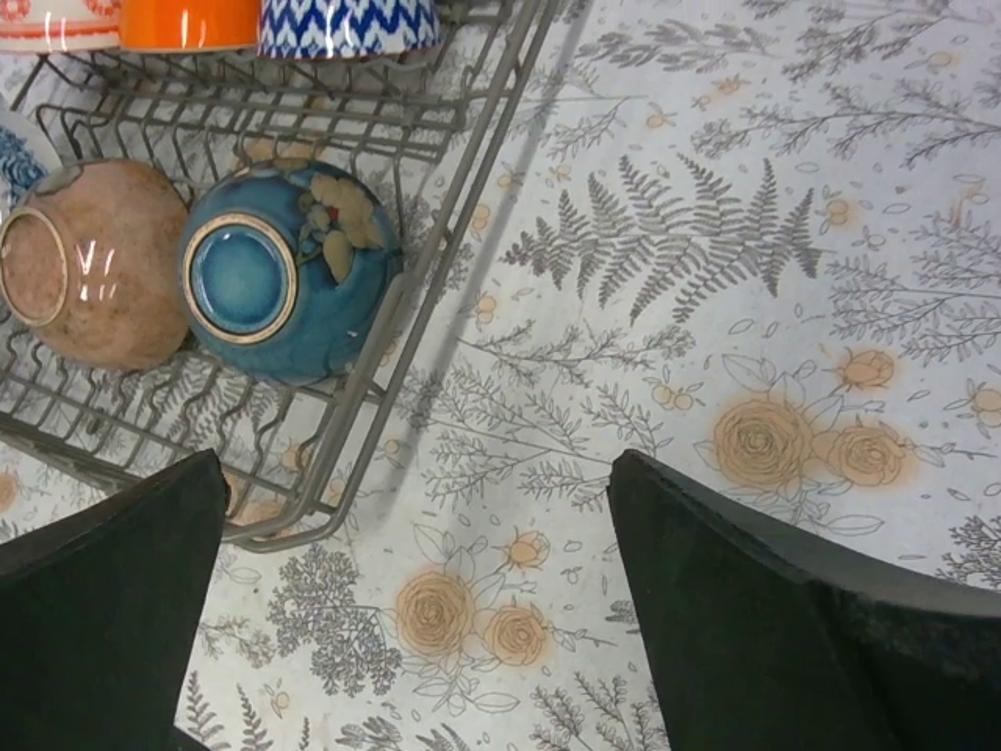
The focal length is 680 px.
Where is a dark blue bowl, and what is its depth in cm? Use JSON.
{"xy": [290, 258], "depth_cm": 30.7}
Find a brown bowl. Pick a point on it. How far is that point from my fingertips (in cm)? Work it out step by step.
Where the fingertips would meet: pixel (415, 466), depth ≈ 14.9 cm
Brown bowl: pixel (88, 235), depth ≈ 35.8 cm
Forward = object depth - fingertip depth = 35.8 - 14.9 = 20.9 cm
Right of the fingertips ≈ -17.5 cm
Down from the fingertips ≈ -9.7 cm
Distance = √(forward² + right² + down²) = √(20.9² + (-17.5)² + (-9.7)²) = 28.9 cm
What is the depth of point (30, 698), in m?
0.077
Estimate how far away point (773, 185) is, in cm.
34.2
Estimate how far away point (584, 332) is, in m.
0.350
